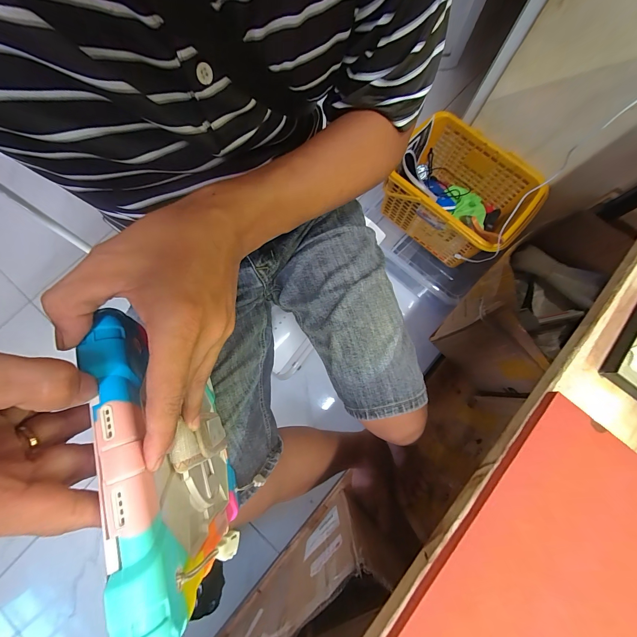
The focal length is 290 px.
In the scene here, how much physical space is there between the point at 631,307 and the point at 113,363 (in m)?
0.424

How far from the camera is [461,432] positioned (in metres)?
0.747

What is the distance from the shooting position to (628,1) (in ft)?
1.319

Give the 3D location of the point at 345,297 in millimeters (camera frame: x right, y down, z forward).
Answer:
(35, -28, 370)

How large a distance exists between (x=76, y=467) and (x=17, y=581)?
1135 mm

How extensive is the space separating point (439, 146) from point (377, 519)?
3.250ft

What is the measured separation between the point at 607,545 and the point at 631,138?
28.33 inches

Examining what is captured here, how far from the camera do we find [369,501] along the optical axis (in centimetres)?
69.7

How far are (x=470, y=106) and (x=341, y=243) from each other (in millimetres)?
602

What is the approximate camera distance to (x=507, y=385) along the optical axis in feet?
2.202

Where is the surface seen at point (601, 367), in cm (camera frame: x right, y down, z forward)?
(25.1, 4.3, 25.4)

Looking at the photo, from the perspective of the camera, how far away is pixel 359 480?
2.367ft

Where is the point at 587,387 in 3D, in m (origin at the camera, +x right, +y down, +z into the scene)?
(0.238, 0.061, 0.253)

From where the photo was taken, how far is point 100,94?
0.548ft

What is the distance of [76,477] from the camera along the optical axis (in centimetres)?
15.7

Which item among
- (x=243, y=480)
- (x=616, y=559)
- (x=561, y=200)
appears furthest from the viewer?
(x=561, y=200)

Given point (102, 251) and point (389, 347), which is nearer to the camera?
point (102, 251)

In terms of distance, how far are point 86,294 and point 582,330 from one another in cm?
38.6

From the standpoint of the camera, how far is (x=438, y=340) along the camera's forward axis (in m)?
0.794

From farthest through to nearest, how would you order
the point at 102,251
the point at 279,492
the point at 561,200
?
the point at 561,200 → the point at 279,492 → the point at 102,251

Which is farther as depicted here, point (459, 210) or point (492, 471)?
point (459, 210)

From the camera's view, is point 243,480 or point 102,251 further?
point 243,480

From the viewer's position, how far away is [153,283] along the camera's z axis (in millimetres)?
148
